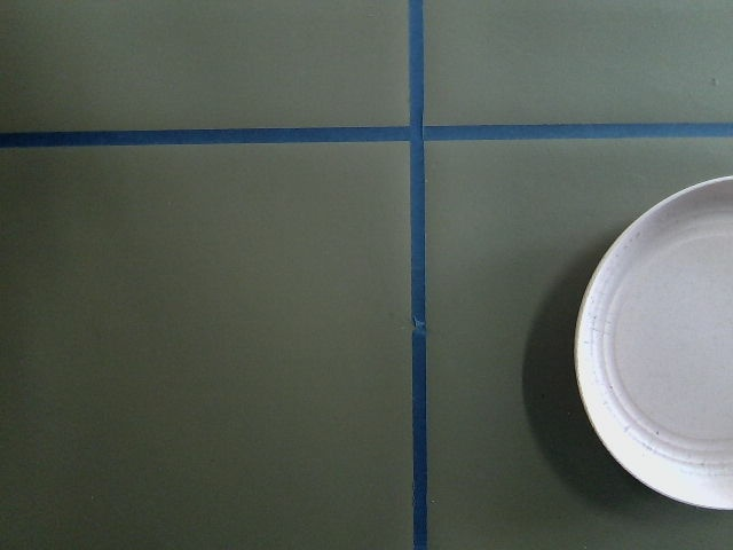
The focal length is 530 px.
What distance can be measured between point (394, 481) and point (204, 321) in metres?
0.179

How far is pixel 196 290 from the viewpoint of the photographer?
1.229 ft

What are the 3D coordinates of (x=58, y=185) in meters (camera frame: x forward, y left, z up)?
(0.368, 0.213, 0.065)

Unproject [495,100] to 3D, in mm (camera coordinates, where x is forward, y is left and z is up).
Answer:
(366, -88, 122)

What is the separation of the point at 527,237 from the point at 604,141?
84mm

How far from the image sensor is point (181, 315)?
37.6 cm

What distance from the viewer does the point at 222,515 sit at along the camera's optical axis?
0.388 m

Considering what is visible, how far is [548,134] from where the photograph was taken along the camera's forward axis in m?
0.369

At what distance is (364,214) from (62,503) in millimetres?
304

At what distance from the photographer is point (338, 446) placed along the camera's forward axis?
0.385 metres

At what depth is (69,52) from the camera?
36.1 centimetres

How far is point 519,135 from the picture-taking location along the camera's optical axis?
0.368 m

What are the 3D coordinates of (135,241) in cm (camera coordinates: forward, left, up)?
(37.2, 16.1, 2.6)

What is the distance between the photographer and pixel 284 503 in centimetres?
38.7

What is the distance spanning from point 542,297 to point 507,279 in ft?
0.092

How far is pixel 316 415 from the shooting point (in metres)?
0.383

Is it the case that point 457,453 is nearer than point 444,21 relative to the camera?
No

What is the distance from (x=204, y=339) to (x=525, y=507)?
0.262 metres

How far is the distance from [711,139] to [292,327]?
0.322 m
